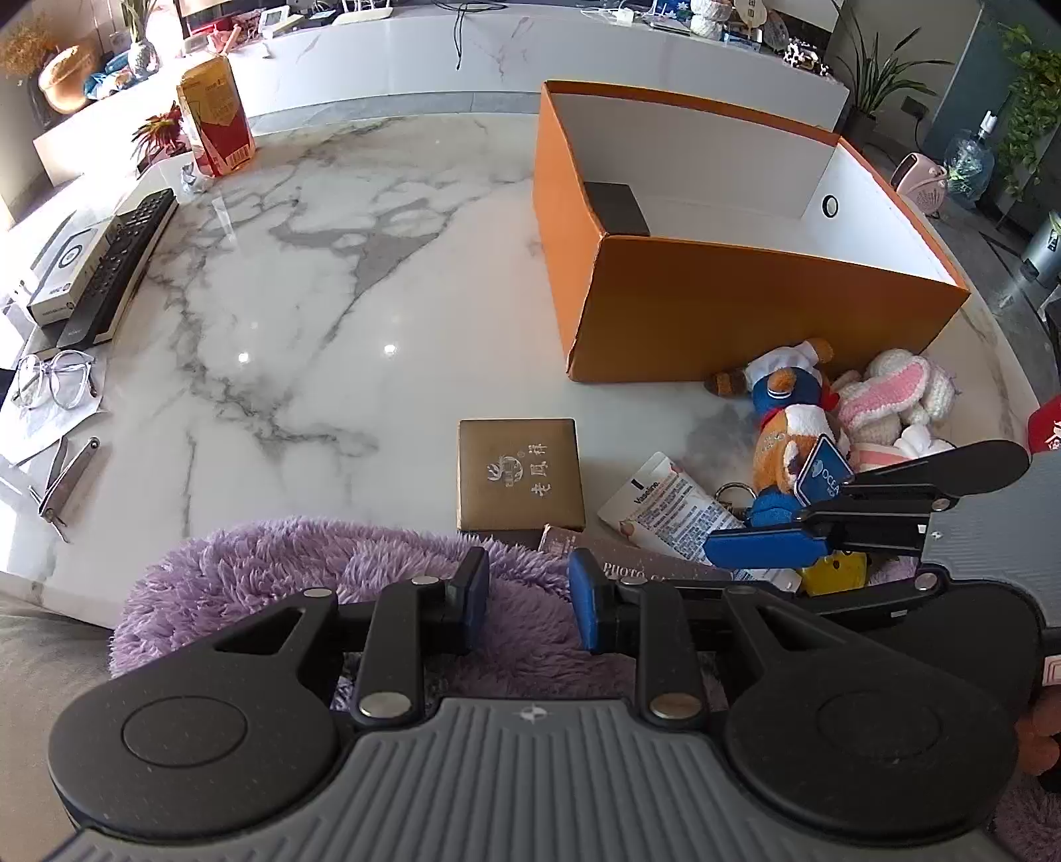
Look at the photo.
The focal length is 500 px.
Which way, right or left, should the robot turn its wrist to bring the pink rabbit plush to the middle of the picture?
right
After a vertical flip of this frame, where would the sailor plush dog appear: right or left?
right
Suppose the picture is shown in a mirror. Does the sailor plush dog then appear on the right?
no
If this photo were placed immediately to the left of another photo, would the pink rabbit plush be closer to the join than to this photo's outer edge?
yes
